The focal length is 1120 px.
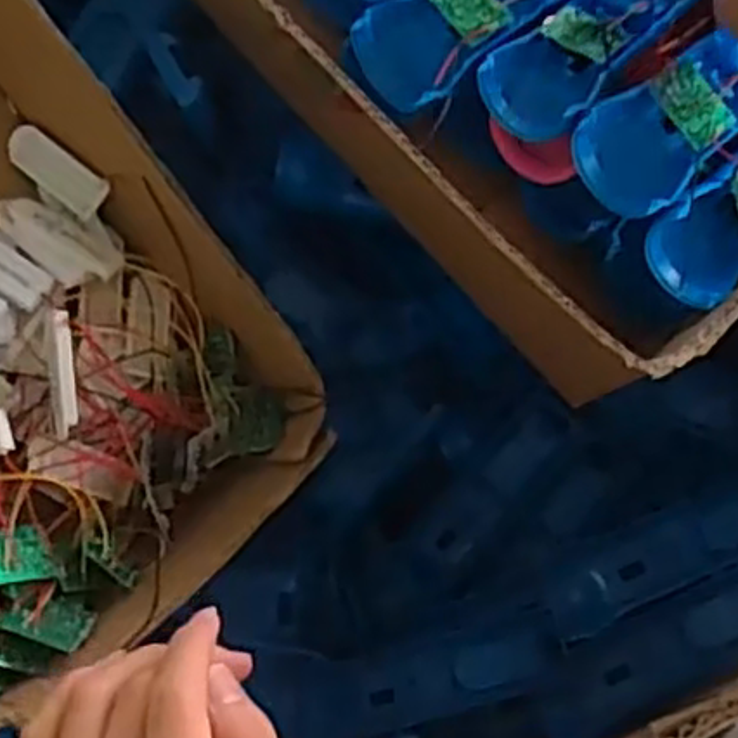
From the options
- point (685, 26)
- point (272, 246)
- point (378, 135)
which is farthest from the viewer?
point (272, 246)

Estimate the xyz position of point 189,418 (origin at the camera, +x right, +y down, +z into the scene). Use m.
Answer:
(-0.089, 0.025, 0.557)

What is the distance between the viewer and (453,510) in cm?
67.2

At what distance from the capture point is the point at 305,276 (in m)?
0.634

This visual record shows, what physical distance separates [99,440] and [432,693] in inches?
9.16

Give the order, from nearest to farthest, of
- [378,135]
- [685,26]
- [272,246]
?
[378,135] < [685,26] < [272,246]

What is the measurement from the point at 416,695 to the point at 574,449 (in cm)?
17.0

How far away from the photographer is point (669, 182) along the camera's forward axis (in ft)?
1.644

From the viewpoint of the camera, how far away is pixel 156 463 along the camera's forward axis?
1.798 feet

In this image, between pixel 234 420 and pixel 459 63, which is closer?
pixel 459 63

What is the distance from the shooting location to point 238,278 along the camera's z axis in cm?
53.7

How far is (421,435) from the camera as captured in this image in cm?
66.0

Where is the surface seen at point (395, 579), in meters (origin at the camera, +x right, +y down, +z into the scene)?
(0.017, 0.130, 0.689)

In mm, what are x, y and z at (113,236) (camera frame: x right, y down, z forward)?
(-130, -67, 572)

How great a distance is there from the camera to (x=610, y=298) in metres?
0.521

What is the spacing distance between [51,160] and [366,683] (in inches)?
13.05

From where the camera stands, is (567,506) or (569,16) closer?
(569,16)

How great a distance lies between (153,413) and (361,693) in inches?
8.20

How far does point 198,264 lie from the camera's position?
0.543m

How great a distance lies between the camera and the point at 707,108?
1.595 feet

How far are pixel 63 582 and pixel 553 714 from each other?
283 mm

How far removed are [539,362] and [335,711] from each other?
241 mm
